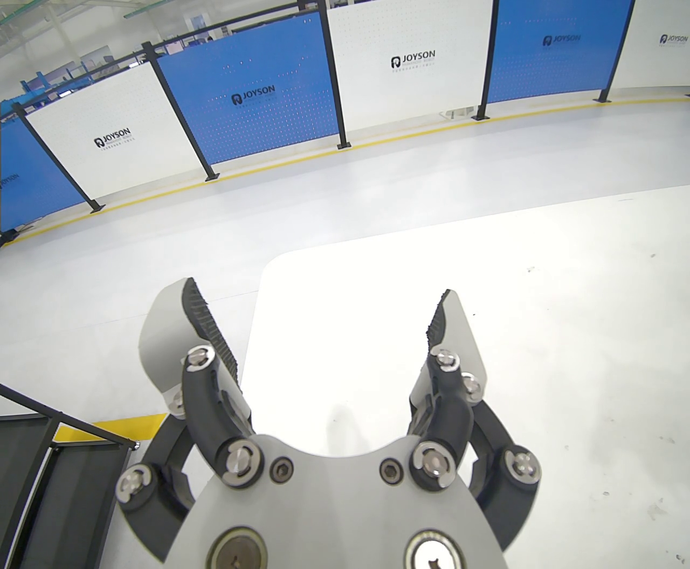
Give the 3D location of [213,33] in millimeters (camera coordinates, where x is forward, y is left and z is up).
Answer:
(1959, 999, 2115)

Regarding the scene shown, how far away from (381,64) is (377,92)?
0.222 meters

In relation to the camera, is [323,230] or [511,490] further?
[323,230]

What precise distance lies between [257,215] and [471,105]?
2461mm

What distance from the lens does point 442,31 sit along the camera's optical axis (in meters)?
2.052

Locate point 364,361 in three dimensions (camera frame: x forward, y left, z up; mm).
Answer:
(291, -33, -79)

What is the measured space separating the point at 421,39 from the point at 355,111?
0.781 meters

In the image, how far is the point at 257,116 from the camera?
2362 mm

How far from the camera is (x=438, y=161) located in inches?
82.18

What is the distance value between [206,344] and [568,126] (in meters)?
3.401

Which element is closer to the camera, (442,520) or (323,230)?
(442,520)

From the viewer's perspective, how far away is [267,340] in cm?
33.3

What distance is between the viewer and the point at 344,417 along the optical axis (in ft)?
0.835

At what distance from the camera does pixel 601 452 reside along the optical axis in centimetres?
19.5

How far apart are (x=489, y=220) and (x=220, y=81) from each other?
271.3cm

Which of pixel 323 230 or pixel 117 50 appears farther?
pixel 117 50

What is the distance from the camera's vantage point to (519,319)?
292 millimetres

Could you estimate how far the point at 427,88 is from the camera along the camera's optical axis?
238.8 cm

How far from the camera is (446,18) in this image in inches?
78.08

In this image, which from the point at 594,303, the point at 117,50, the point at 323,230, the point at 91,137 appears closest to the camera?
the point at 594,303

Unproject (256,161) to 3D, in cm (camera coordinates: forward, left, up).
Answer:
(267.9, 82.6, 136.2)

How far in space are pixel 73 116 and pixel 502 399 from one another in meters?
3.549

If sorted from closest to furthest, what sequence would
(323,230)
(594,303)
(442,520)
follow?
(442,520) → (594,303) → (323,230)
